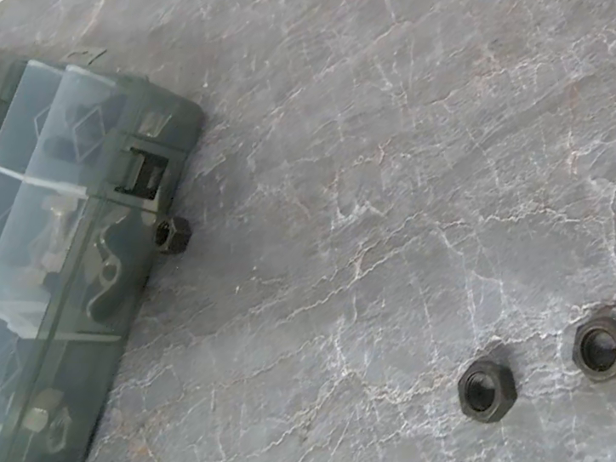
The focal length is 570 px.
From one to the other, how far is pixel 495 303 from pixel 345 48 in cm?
17.7

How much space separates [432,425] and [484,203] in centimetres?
9.4

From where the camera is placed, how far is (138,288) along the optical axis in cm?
42.8

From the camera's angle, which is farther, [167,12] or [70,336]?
[167,12]

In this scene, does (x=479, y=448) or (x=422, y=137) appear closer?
(x=479, y=448)

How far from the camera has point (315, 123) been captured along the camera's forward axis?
0.35 meters

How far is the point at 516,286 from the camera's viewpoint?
0.782 ft

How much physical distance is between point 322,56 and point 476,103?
0.395 feet

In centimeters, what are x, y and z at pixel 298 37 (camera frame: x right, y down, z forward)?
(-0.5, -11.5, 38.1)

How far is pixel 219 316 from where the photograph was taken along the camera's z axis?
0.38 meters

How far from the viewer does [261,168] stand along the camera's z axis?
0.38 meters

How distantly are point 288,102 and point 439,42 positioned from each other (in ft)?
0.36

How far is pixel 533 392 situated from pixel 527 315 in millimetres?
29

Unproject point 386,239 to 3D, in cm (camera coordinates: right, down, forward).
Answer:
(4.0, 0.4, 29.7)

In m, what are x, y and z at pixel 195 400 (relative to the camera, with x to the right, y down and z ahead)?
(-0.055, 0.087, 0.374)

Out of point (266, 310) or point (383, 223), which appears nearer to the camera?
point (383, 223)

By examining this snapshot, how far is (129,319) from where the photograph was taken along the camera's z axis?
42.9 centimetres

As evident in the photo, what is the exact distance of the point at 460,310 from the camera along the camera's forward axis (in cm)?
25.7

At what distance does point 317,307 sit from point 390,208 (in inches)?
2.45

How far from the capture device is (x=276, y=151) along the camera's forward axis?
37.1 cm

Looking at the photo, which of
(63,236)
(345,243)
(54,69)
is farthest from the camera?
(54,69)

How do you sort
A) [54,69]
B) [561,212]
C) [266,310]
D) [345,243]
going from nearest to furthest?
[561,212] < [345,243] < [266,310] < [54,69]

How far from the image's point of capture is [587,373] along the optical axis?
0.651ft
